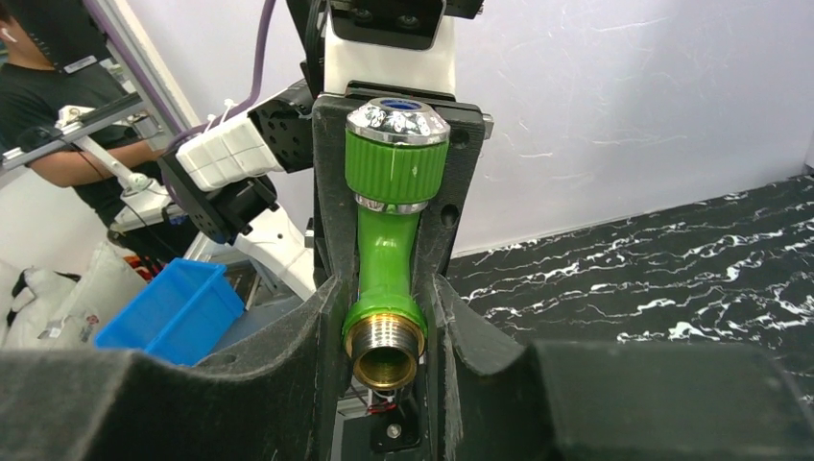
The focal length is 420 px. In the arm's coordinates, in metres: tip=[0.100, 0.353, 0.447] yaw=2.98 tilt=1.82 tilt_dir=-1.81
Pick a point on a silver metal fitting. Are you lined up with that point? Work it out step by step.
Silver metal fitting: at (394, 120)
Going straight down, the gripper lands at: (385, 284)
Gap right in the image ~ 0.017 m
Gap up in the image ~ 0.025 m
Image right, in the arm's axes = (cos(yaw), sin(yaw)) = (cos(2.98), sin(2.98)) = (-0.987, 0.161)
Image up, in the arm's axes = (-sin(yaw), cos(yaw)) = (-0.161, -0.987)
Move = gap right * image right + gap up * image up = 0.017 * (-0.987, 0.161) + 0.025 * (-0.161, -0.987) = (-0.021, -0.022) m
New position = tip + move = (0.100, 0.353) + (-0.021, -0.022) = (0.079, 0.331) m
Length of the move = sqrt((-0.021)**2 + (-0.022)**2) = 0.030 m
Lined up (within 0.02 m)? 0.030 >= 0.02, so no
